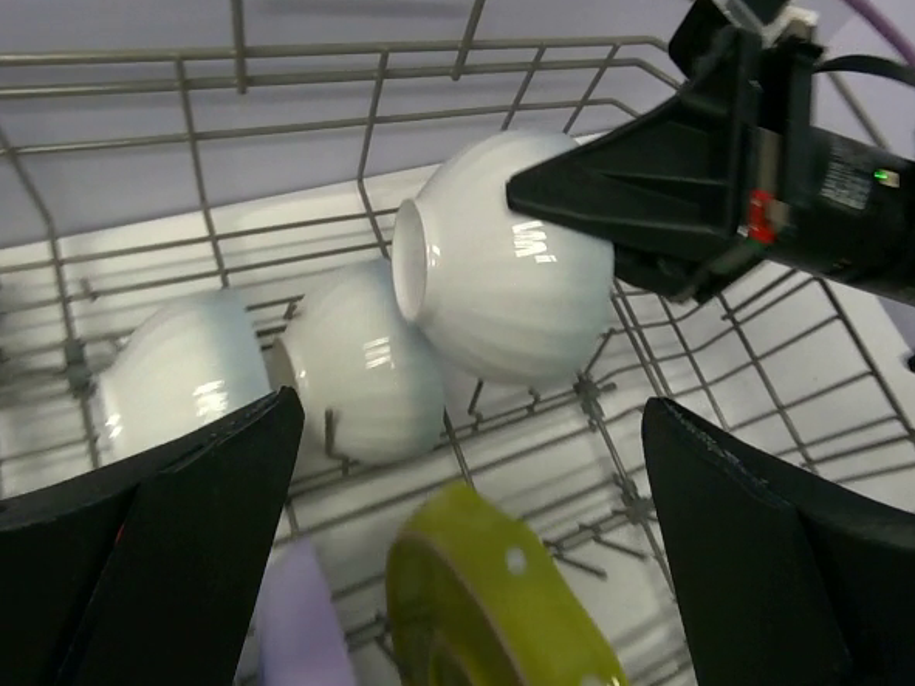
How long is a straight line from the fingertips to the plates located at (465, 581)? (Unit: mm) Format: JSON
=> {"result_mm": 84}
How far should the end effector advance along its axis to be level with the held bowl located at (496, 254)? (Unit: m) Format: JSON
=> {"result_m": 0.085}
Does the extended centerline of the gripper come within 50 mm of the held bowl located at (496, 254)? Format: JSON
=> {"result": true}
